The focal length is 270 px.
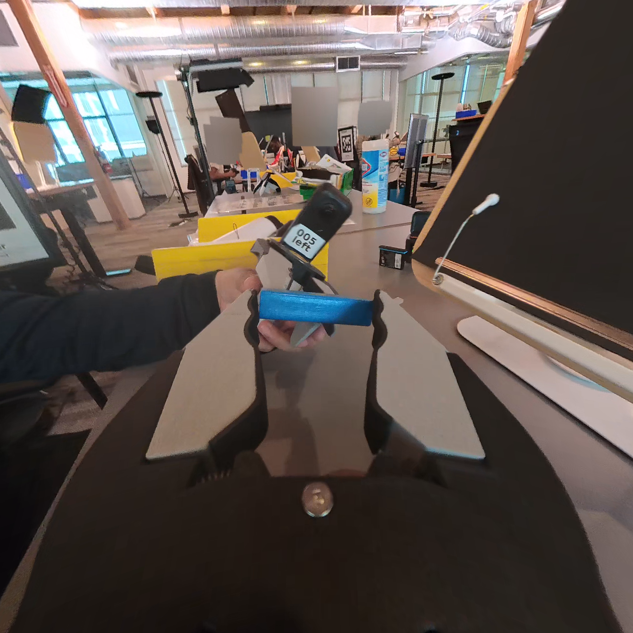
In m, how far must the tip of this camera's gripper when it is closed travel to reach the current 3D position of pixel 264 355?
0.20

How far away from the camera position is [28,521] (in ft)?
1.01

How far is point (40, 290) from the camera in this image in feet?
2.29

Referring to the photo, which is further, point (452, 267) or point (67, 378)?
point (67, 378)

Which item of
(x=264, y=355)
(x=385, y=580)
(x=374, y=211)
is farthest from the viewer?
(x=374, y=211)

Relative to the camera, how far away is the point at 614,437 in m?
0.21

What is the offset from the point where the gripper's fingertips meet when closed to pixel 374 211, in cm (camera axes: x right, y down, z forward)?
(19.9, -34.5, 75.3)

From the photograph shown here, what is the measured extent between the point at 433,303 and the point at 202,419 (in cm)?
40.2

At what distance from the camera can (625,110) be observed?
192mm

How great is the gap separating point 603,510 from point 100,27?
279.86 inches

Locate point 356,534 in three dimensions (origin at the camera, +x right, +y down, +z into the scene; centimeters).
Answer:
(0.7, 3.7, 4.5)

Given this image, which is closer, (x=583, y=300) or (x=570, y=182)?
(x=583, y=300)

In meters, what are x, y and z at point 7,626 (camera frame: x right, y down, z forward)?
(-0.176, 0.177, 0.152)

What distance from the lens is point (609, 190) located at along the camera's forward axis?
189 mm

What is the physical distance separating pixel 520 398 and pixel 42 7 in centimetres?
683.3

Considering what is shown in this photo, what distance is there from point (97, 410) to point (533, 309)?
1.66m

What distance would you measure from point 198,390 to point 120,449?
0.069 feet

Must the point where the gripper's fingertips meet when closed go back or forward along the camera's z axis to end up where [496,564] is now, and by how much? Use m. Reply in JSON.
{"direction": "back", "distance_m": 0.111}

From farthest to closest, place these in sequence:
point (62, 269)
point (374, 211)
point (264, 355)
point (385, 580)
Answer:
point (62, 269) > point (374, 211) > point (264, 355) > point (385, 580)

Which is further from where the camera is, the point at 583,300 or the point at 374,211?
the point at 374,211

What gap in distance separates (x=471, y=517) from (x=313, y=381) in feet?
0.82

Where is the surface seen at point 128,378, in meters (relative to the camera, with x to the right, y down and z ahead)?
(-0.227, 0.075, 0.320)

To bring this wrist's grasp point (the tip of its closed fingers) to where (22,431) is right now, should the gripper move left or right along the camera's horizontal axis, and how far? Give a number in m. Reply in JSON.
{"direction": "left", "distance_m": 1.138}

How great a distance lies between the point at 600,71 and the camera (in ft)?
0.69

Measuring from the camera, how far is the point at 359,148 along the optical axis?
282.0cm

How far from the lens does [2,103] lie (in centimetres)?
373.7

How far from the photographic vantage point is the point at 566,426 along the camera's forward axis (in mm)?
227
